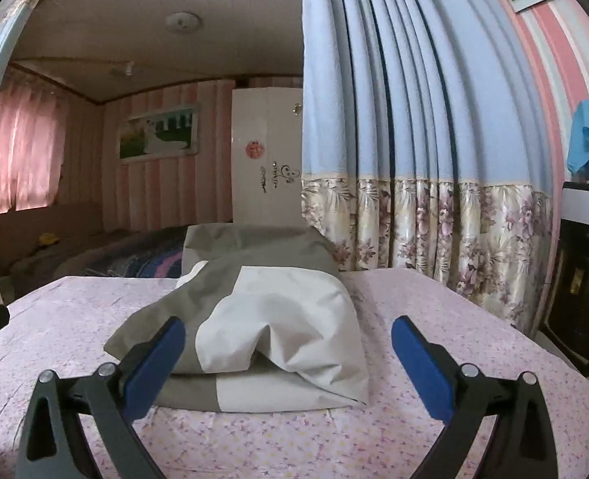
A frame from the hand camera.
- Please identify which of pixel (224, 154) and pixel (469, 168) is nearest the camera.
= pixel (469, 168)
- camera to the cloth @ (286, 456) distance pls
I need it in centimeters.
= 14.2
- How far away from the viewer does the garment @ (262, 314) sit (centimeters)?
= 21.7
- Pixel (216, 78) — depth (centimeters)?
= 285.9
